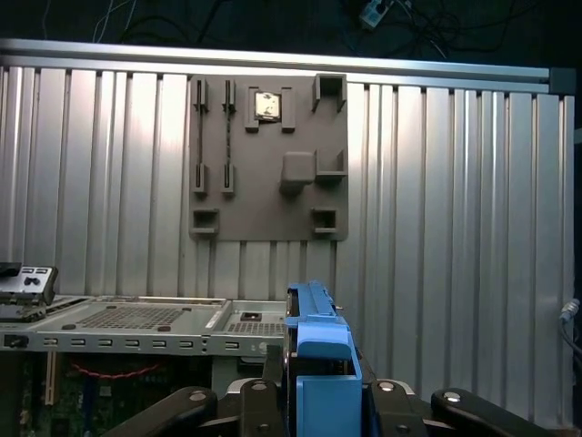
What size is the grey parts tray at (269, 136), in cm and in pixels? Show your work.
Physical span: about 21.1 cm
Edge pixels: (266, 76), (268, 239)
Span in pixels = sqrt((268 - 266)^2 + (239 - 76)^2) = 163 px
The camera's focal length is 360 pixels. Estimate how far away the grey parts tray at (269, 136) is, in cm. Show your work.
Distance = focal length * physical span / span in pixels = 360 * 21.1 / 163 = 46.6 cm
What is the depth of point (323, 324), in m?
0.128
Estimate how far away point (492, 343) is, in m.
0.480
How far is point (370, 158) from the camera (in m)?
0.483
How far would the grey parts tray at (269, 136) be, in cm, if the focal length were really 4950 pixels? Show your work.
Distance = focal length * physical span / span in pixels = 4950 * 21.1 / 163 = 640.8 cm
